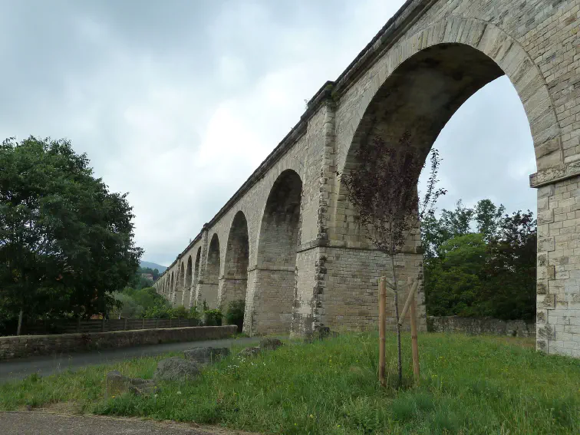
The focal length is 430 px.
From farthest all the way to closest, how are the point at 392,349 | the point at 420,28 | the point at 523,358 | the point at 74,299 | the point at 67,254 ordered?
the point at 74,299 > the point at 67,254 > the point at 420,28 > the point at 392,349 > the point at 523,358

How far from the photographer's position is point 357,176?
6094 mm

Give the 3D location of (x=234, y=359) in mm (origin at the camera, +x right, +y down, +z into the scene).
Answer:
(-875, 2233, 6773)

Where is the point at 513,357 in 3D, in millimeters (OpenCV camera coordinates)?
(3097, 1933, 5961)

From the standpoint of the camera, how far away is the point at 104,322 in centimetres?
1539

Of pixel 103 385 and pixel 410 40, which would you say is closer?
pixel 103 385

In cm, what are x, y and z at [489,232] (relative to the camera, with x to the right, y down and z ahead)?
(1770, 136, 3828)

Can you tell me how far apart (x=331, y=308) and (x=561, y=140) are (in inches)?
268

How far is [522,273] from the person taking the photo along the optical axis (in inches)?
685

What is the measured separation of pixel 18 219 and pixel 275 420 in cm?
1015

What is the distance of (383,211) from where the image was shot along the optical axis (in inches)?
225

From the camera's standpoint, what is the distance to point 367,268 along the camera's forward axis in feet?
38.2

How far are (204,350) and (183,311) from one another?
19.9 m

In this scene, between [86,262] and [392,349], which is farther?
[86,262]

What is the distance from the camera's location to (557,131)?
596cm

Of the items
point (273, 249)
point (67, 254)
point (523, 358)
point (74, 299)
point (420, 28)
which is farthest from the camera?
point (273, 249)

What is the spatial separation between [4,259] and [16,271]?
58 centimetres

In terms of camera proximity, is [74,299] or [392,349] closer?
[392,349]

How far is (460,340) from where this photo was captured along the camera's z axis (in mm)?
8328

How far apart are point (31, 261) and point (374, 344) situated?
9302 mm

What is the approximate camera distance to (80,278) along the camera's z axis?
498 inches

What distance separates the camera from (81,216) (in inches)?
500

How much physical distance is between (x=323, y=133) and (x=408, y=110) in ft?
8.92
